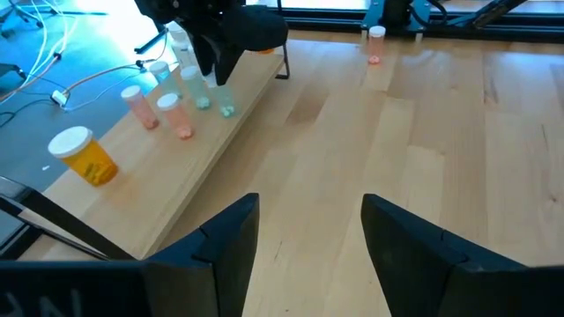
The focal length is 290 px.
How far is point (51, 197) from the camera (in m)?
0.361
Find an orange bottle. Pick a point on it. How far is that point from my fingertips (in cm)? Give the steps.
Where the fingertips would meet: pixel (310, 211), depth ≈ 11.0 cm
Orange bottle: pixel (84, 157), depth ≈ 33.5 cm
Ahead = object depth - fingertip depth = 33.5 - 11.0 = 22.5 cm
Right of the fingertips ≈ -24.7 cm
Down from the fingertips ≈ -2.4 cm
Total distance = √(ahead² + right² + down²) = √(22.5² + (-24.7)² + (-2.4)²) = 33.5 cm
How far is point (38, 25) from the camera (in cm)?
340.1
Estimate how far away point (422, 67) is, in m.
0.507
